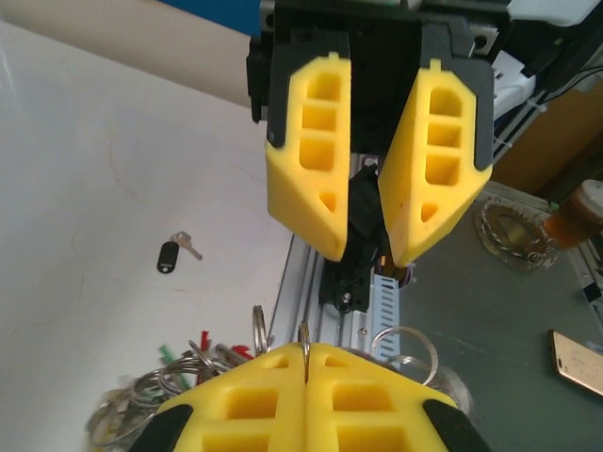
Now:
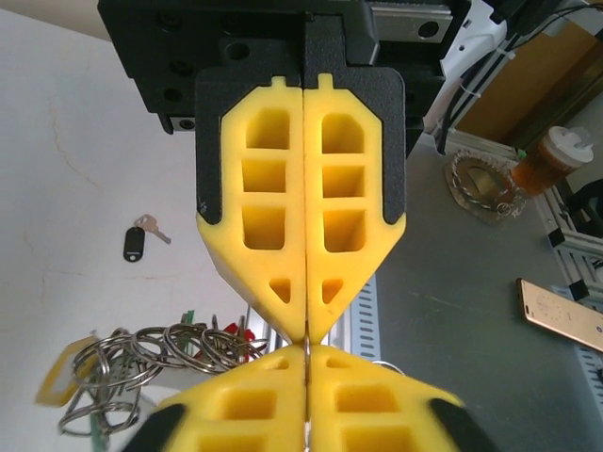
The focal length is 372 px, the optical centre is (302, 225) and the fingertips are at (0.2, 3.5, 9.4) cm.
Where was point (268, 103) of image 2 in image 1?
[325, 68]
